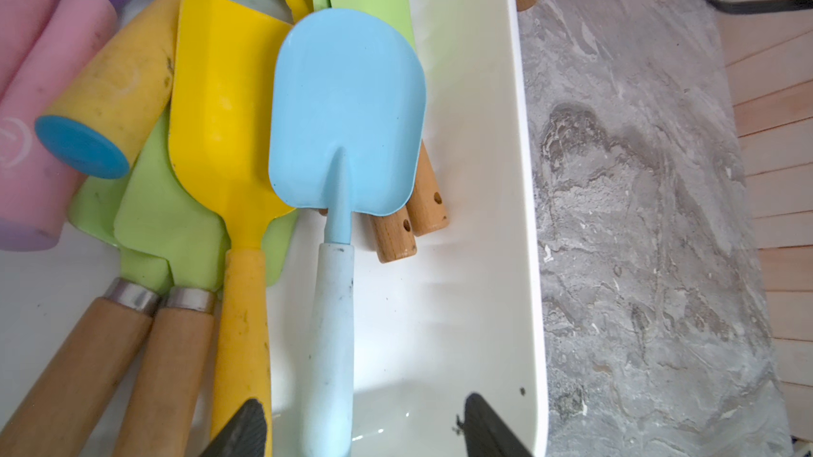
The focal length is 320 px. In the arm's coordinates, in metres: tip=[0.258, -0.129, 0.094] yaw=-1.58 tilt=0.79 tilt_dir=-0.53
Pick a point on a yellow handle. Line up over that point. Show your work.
Yellow handle: pixel (243, 348)
Where the gripper would land: (323, 381)
Offset right in the picture ≈ -0.029 m
Offset up in the picture ≈ 0.013 m
Picture right, in the arm's axes = (cos(yaw), sin(yaw)) = (cos(-1.58), sin(-1.58)) = (-0.009, -1.000)
Picture up, in the arm's axes = (-sin(yaw), cos(yaw)) = (1.000, -0.009)
Move = offset right × picture right + offset up × picture up = -0.029 × (-0.009, -1.000) + 0.013 × (1.000, -0.009) = (0.013, 0.029) m
Goal = tip + move = (0.258, -0.129) + (0.013, 0.029) = (0.271, -0.100) m
Length of the move = √(0.013² + 0.029²) = 0.032 m
Lined up before the move (within 0.02 m)? 0.032 ≥ 0.02, so no
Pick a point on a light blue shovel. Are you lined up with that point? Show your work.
Light blue shovel: pixel (348, 79)
Where the gripper would land: (323, 381)
Offset right in the picture ≈ 0.006 m
Offset up in the picture ≈ 0.120 m
Picture right, in the arm's axes = (cos(yaw), sin(yaw)) = (cos(-1.58), sin(-1.58)) = (-0.009, -1.000)
Picture up, in the arm's axes = (-sin(yaw), cos(yaw)) = (1.000, -0.009)
Move = offset right × picture right + offset up × picture up = 0.006 × (-0.009, -1.000) + 0.120 × (1.000, -0.009) = (0.120, -0.007) m
Goal = tip + move = (0.258, -0.129) + (0.120, -0.007) = (0.378, -0.136) m
Length of the move = √(0.120² + (-0.007)²) = 0.120 m
Lined up (within 0.02 m)? 0.120 ≥ 0.02, so no
